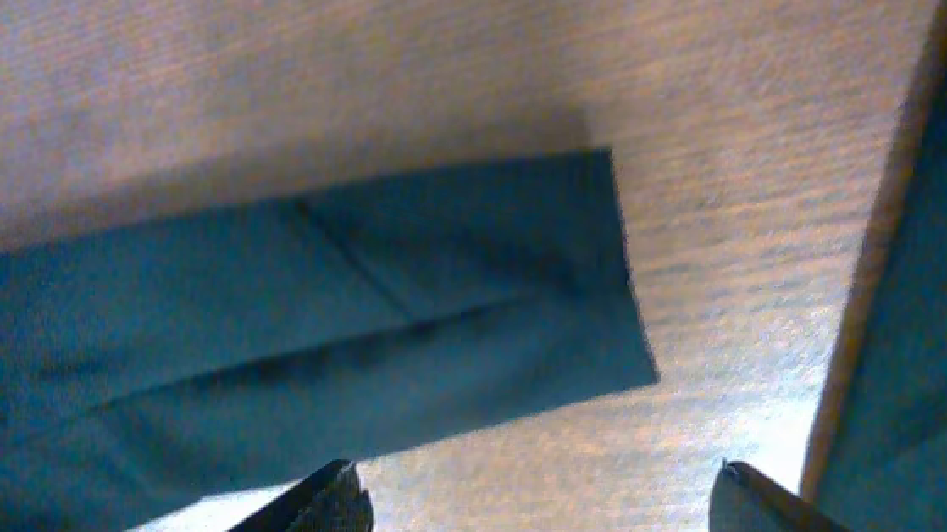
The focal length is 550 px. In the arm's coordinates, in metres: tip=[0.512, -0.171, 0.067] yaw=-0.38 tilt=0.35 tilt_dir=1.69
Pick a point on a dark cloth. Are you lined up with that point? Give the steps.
Dark cloth: at (246, 343)
Going straight down, the gripper lands at: (579, 378)
Offset right in the picture ≈ -0.109 m
Offset up in the picture ≈ 0.006 m
Picture right, in the arm's axes = (cos(yaw), sin(yaw)) = (cos(-0.38), sin(-0.38)) = (0.929, -0.371)
Picture up, in the arm's axes = (-sin(yaw), cos(yaw)) = (0.371, 0.929)
Move = offset right × picture right + offset up × picture up = -0.109 × (0.929, -0.371) + 0.006 × (0.371, 0.929) = (-0.099, 0.046) m
Goal = tip + move = (0.512, -0.171) + (-0.099, 0.046) = (0.413, -0.125) m
Distance to move = √((-0.099)² + 0.046²) = 0.109 m
Lined up (within 0.02 m)? 0.109 ≥ 0.02, so no
